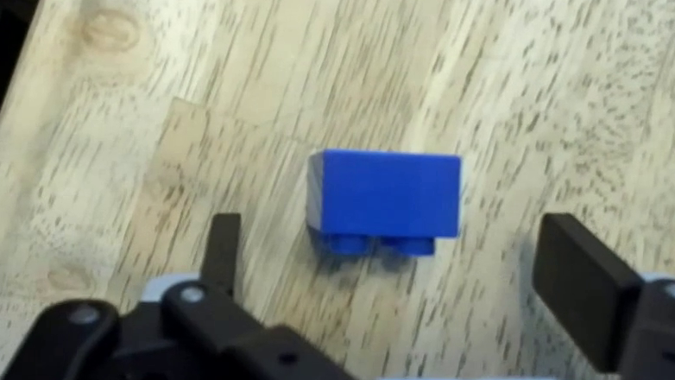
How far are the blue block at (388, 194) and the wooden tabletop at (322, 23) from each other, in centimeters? Approximately 5 cm.
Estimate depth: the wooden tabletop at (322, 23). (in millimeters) 172 mm or so.
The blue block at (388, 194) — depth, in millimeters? Estimated at 150 mm.
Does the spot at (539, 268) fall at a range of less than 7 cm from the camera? no
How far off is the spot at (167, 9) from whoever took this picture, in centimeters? That's 17 cm.
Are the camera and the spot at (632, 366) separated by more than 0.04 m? yes
